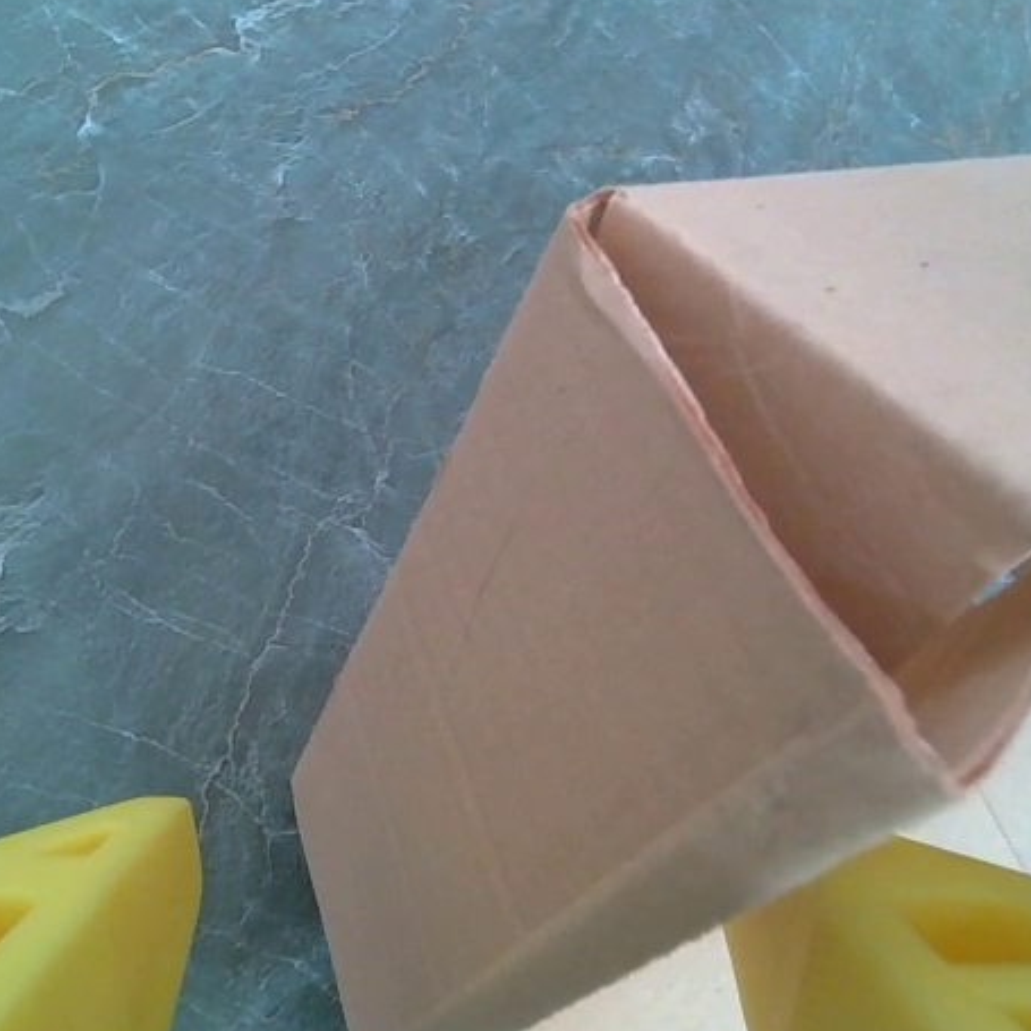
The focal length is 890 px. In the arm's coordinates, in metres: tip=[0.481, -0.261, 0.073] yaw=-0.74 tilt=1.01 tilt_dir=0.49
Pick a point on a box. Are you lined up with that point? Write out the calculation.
Box: pixel (640, 644)
Spot straight below the gripper: (458, 839)
Gap right in the picture ≈ -0.006 m, ignoring height (the point only appears right of the landing spot because of the viewpoint)
Gap up in the picture ≈ 0.008 m
Picture right, in the arm's axes = (cos(yaw), sin(yaw)) = (cos(-0.74), sin(-0.74)) = (0.738, -0.674)
Picture up, in the arm's axes = (-sin(yaw), cos(yaw)) = (0.674, 0.738)
Move = gap right × picture right + gap up × picture up = -0.006 × (0.738, -0.674) + 0.008 × (0.674, 0.738) = (0.001, 0.010) m
New position = tip + move = (0.481, -0.261) + (0.001, 0.010) = (0.482, -0.251) m
Length of the move = √(0.001² + 0.010²) = 0.010 m
Lined up (within 0.02 m)? 0.010 < 0.02, so yes
